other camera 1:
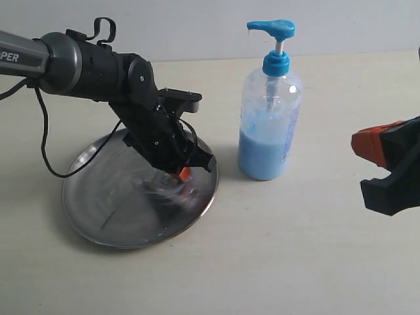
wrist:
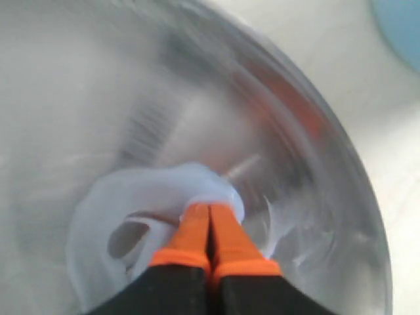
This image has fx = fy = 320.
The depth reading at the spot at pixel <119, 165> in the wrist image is 116 mm.
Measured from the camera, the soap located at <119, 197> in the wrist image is 118 mm away.
